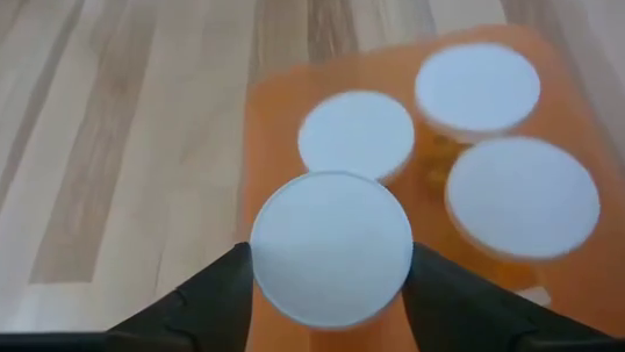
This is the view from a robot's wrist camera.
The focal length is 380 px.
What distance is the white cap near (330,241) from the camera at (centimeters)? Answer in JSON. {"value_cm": 10.1}
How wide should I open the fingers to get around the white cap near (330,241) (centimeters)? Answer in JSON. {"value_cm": 4.2}
